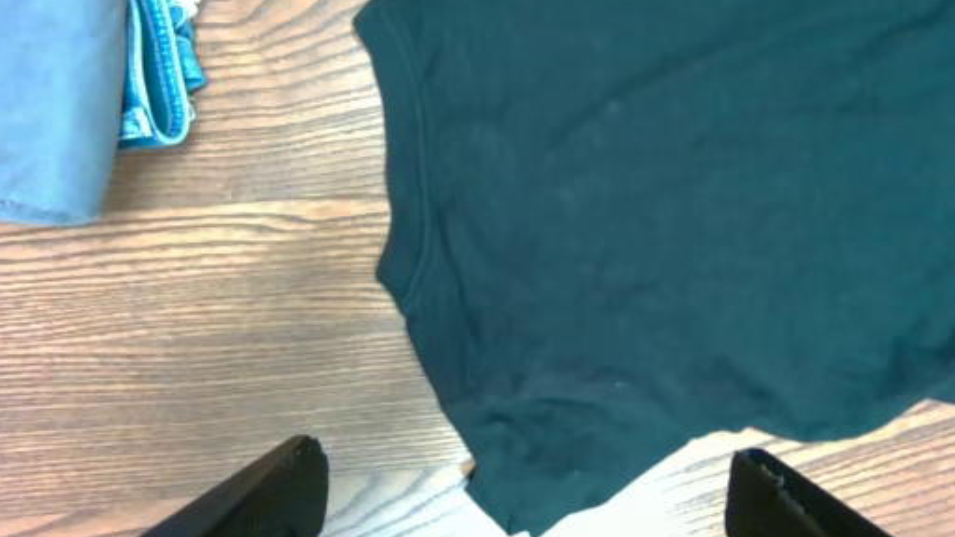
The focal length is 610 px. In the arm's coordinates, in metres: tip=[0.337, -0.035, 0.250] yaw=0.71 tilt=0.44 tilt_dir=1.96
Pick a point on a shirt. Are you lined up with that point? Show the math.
Shirt: at (717, 161)
Where the gripper would land: (464, 295)
Gap right in the picture ≈ 0.151 m
Gap up in the picture ≈ 0.081 m
Picture right, in the arm's axes = (cos(yaw), sin(yaw)) = (cos(0.71), sin(0.71)) = (0.758, 0.652)
Picture up, in the arm's axes = (-sin(yaw), cos(yaw)) = (-0.652, 0.758)
Move = gap right * picture right + gap up * picture up = 0.151 * (0.758, 0.652) + 0.081 * (-0.652, 0.758) = (0.062, 0.160) m
New position = tip + move = (0.337, -0.035) + (0.062, 0.160) = (0.399, 0.125) m
Length of the move = sqrt(0.062^2 + 0.160^2) = 0.172 m
Lined up (within 0.02 m)? 0.172 >= 0.02, so no
